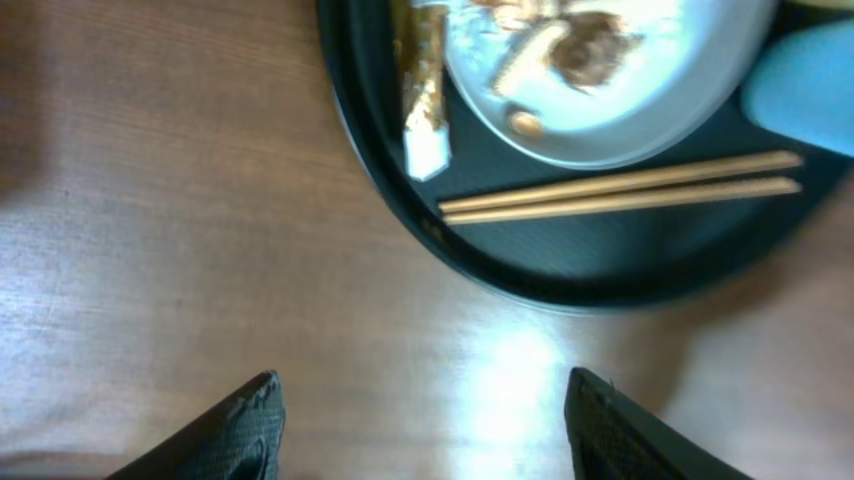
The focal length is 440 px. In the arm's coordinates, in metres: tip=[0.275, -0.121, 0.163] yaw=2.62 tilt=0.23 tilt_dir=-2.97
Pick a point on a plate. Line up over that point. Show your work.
Plate: pixel (611, 127)
Spot straight below the gripper: (374, 210)
Gap right in the picture ≈ 0.141 m
Gap up in the picture ≈ 0.049 m
Picture right, in the arm's axes = (cos(yaw), sin(yaw)) = (cos(2.62), sin(2.62)) = (-0.867, 0.498)
Picture up, in the arm's axes = (-sin(yaw), cos(yaw)) = (-0.498, -0.867)
Move = gap right * picture right + gap up * picture up = 0.141 * (-0.867, 0.498) + 0.049 * (-0.498, -0.867) = (-0.147, 0.028) m
Goal = tip + move = (0.275, -0.121) + (-0.147, 0.028) = (0.128, -0.093) m
Distance to move = sqrt((-0.147)^2 + 0.028^2) = 0.150 m
Lined up before moving (within 0.02 m)? 0.150 >= 0.02, so no
